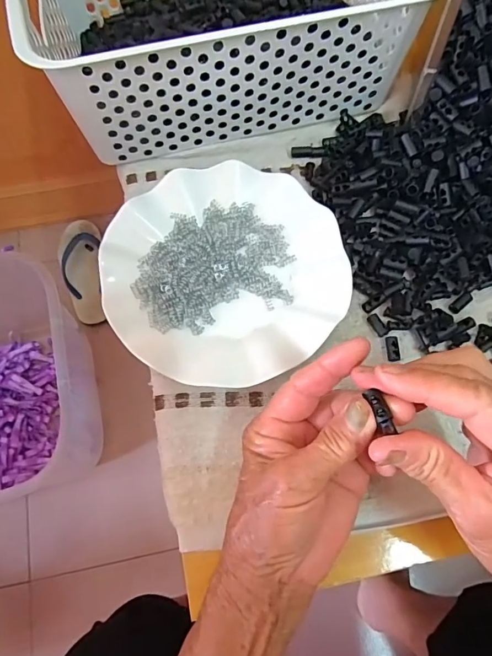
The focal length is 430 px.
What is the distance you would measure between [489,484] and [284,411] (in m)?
0.107

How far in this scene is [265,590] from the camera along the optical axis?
22.6cm

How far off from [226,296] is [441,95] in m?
0.223

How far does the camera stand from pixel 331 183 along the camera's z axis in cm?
36.0

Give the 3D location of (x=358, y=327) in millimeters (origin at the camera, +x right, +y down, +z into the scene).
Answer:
(88, -1, 335)

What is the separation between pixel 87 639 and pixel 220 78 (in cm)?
44.4

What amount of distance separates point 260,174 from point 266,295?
0.345ft

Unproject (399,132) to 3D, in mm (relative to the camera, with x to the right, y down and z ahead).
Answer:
(123, -158, 346)

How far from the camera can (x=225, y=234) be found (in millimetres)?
353

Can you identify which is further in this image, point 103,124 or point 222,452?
point 103,124

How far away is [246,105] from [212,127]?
1.39 inches

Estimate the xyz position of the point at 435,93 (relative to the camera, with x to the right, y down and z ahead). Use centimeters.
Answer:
(14.4, -17.9, 32.7)

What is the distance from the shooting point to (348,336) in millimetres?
335

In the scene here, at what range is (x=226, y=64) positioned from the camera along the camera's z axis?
1.014 feet

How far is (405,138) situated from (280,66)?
112mm

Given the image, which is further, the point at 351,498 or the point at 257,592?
the point at 351,498

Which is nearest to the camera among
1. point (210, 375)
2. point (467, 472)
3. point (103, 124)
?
point (467, 472)

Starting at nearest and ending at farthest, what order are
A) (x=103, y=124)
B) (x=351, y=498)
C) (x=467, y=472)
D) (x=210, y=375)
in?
(x=467, y=472) < (x=351, y=498) < (x=210, y=375) < (x=103, y=124)

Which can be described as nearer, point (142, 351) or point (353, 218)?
point (142, 351)

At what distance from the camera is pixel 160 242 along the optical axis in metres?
0.347

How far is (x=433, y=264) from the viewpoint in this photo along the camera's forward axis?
33.7 cm

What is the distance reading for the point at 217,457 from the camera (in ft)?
0.992

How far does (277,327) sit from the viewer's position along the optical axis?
32.6 cm
